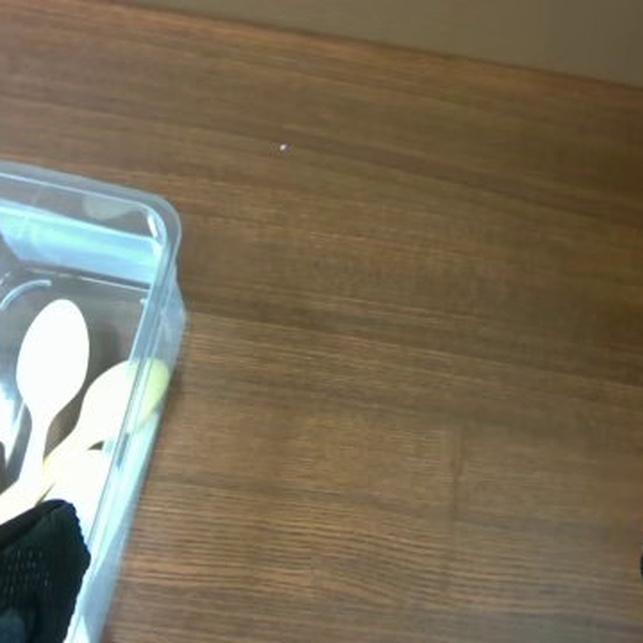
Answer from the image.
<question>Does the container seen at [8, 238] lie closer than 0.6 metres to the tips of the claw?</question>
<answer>yes</answer>
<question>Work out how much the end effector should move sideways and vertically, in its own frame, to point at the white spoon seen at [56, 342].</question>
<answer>left: 0.169 metres, down: 0.071 metres</answer>
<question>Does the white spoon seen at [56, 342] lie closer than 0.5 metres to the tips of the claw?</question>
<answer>yes</answer>
